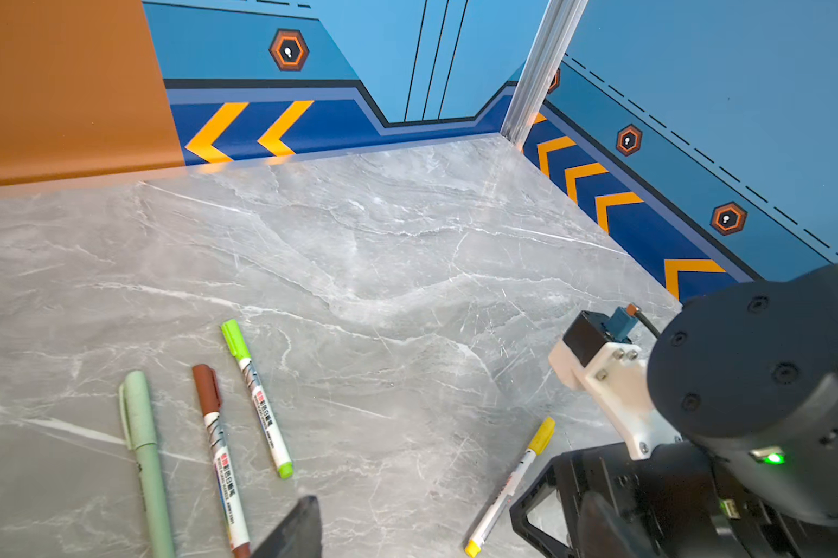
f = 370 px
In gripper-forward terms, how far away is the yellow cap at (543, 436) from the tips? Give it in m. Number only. 0.199
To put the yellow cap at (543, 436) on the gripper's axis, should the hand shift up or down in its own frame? down
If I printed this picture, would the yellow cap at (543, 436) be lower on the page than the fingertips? no
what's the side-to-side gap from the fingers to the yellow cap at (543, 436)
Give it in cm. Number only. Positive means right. 8.6
